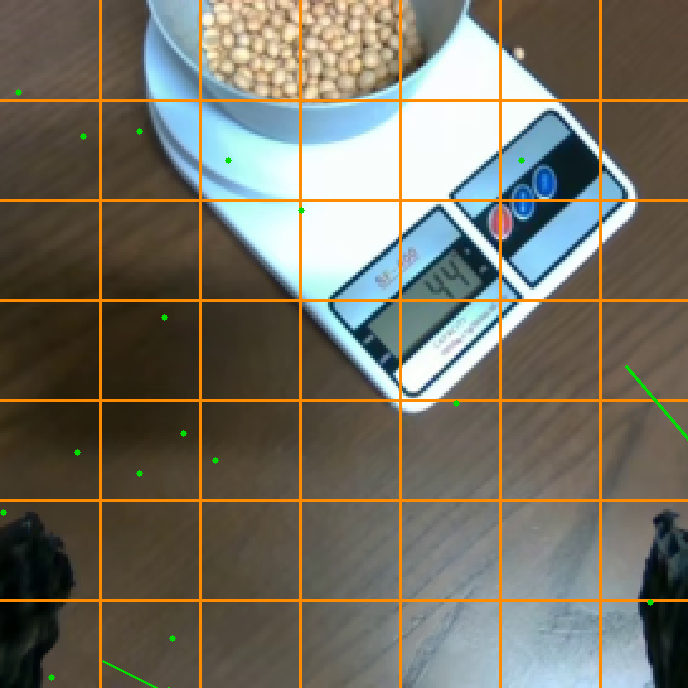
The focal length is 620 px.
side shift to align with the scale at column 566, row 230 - Right: 9 centimeters
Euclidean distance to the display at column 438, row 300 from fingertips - 18 centimeters
